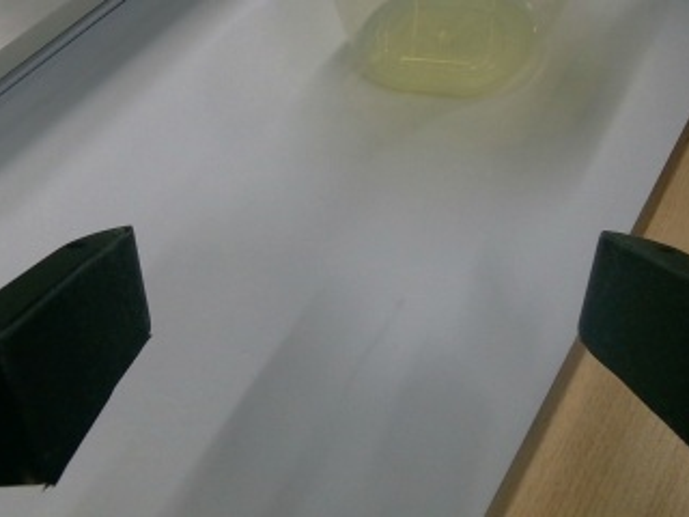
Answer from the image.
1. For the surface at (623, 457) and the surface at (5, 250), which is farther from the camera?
the surface at (5, 250)
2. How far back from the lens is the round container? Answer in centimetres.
19.2 centimeters
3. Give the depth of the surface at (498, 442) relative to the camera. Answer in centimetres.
11.7 centimeters
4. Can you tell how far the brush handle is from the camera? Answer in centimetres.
not visible
